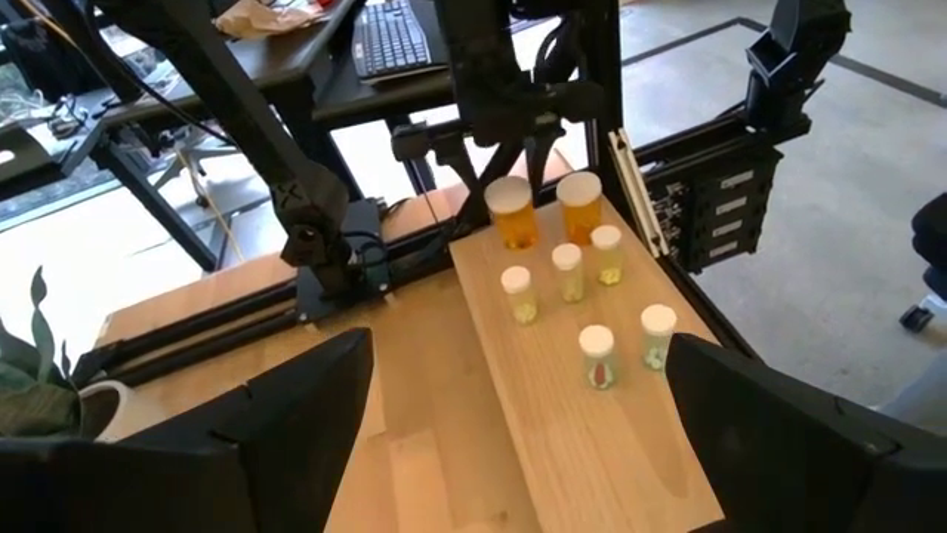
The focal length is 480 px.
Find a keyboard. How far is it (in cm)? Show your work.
Position in the image: (389, 42)
Edge pixels: (352, 48), (423, 32)
Apparent size = √((423 - 352)² + (48 - 32)²) = 73 px
Real size ≈ 14.9 cm
Depth = focal length · real size / apparent size = 480 · 14.9 / 73 = 98.0 cm
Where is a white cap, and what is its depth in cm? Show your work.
Position in the image: (580, 185)
Edge pixels: (557, 189), (601, 189)
Apparent size = 601 - 557 = 44 px
Real size ≈ 4.6 cm
Depth = focal length · real size / apparent size = 480 · 4.6 / 44 = 50.2 cm
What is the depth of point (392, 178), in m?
2.141
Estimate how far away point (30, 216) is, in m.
3.156
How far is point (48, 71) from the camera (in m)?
1.926
